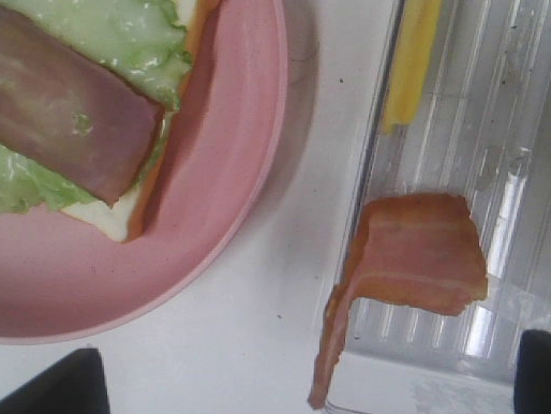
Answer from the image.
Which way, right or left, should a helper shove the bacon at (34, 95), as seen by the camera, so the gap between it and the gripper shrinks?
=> right
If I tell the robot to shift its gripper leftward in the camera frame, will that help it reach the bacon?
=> yes
